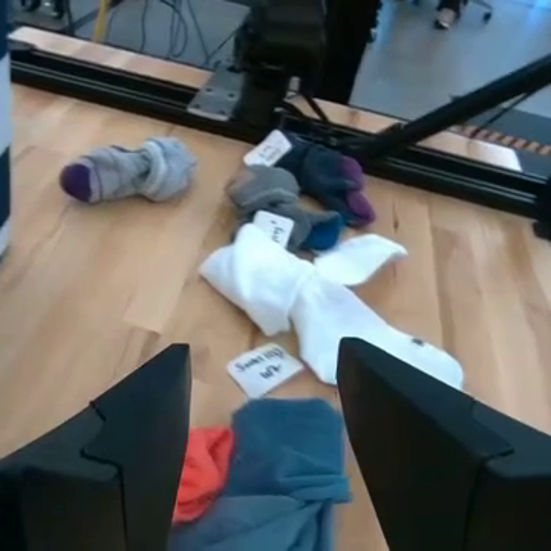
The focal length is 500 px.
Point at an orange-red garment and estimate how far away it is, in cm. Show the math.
Location: (211, 438)
Edges: (195, 518), (213, 427)
Size in pixels = sqrt((213 - 195)**2 + (518 - 427)**2) = 93 px
Actual size ~ 5.3 cm
Distance = focal length * actual size / size in pixels = 500 * 5.3 / 93 = 28.5 cm
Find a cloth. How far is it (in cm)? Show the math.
Location: (114, 173)
Edges: (61, 171), (194, 168)
Size in pixels = sqrt((194 - 61)**2 + (171 - 168)**2) = 133 px
Actual size ~ 12.7 cm
Distance = focal length * actual size / size in pixels = 500 * 12.7 / 133 = 47.7 cm
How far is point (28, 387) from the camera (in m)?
0.326
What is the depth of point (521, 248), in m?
0.532
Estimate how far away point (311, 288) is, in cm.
38.4
